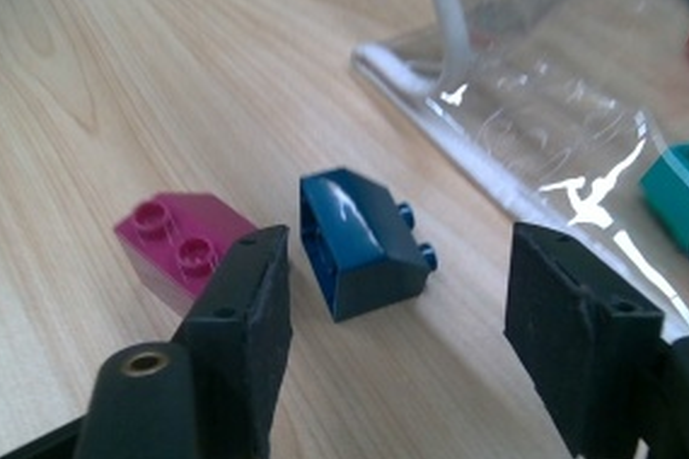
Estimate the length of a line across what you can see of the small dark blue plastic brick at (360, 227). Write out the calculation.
Real span ≈ 4.2 cm
Edge pixels: (339, 171), (390, 304)
Apparent span = √((390 - 339)² + (304 - 171)²) = 142 px
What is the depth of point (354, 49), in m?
0.215
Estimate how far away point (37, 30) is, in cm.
21.6
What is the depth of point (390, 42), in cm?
22.3
